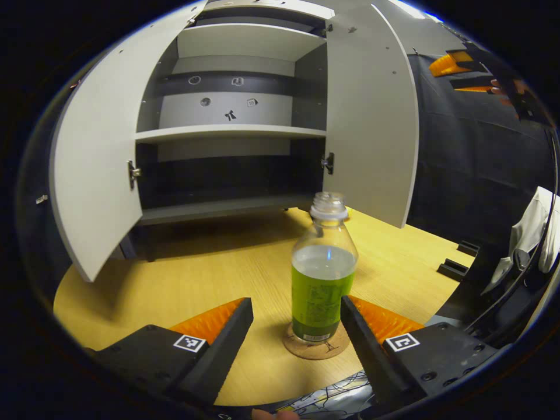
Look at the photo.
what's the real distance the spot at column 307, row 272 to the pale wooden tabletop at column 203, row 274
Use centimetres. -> Somewhere around 29.2 cm.
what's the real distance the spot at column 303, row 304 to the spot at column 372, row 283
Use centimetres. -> Somewhere around 23.8 cm.
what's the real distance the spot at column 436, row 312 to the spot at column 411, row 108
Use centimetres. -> Somewhere around 44.2 cm.
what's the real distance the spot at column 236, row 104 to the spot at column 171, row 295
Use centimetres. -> Somewhere around 68.2 cm.
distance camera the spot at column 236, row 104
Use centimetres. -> It's about 56.7 cm away.
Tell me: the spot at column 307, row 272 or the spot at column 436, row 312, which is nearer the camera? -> the spot at column 307, row 272
